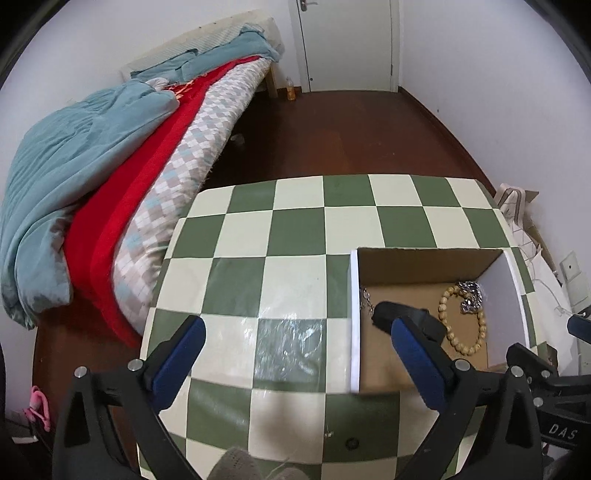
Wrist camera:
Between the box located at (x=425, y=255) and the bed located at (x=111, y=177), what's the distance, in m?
0.652m
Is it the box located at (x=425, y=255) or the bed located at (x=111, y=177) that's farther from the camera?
the bed
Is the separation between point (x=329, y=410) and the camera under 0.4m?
yes
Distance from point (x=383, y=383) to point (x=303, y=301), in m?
0.128m
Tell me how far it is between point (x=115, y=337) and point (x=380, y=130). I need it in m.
1.636m
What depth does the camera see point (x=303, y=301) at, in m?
0.250m
